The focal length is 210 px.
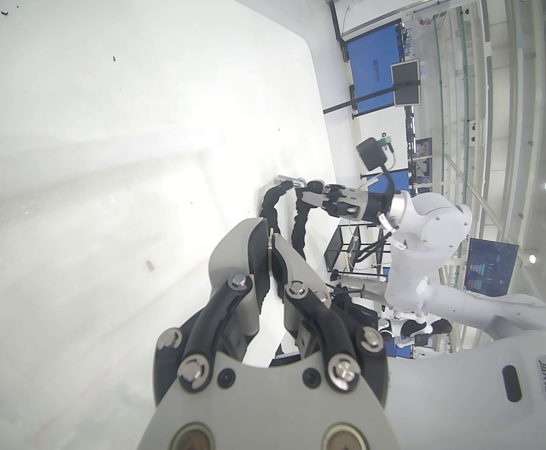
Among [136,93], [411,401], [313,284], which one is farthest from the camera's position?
[411,401]

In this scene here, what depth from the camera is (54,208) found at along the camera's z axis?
14.4 cm

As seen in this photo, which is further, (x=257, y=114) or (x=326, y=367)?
(x=257, y=114)

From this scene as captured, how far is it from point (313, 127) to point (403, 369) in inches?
26.88

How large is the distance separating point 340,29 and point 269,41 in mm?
4403

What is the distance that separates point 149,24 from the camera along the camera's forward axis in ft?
0.673

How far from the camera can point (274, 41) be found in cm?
43.0

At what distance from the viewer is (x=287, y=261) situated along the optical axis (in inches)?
4.19

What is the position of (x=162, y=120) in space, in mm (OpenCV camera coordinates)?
(-119, -126, 220)

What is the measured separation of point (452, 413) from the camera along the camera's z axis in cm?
32.1

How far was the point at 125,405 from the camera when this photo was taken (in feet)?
0.587

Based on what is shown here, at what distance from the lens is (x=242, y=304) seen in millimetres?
86

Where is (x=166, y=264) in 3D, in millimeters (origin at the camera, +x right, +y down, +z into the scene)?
(-112, 34, 219)

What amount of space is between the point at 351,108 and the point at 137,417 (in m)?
4.835

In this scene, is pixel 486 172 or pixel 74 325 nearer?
pixel 74 325

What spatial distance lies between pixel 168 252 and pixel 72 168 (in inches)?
4.34

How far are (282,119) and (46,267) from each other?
0.457m

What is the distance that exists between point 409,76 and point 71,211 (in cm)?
264.5

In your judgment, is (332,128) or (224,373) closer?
(224,373)

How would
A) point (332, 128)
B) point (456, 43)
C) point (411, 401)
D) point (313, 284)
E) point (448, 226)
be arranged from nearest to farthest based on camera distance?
point (313, 284) < point (448, 226) < point (411, 401) < point (332, 128) < point (456, 43)

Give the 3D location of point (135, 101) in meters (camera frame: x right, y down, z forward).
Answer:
(-0.135, -0.134, 0.196)

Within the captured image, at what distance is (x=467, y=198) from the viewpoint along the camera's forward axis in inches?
190.22

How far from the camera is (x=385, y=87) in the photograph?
3.261 meters
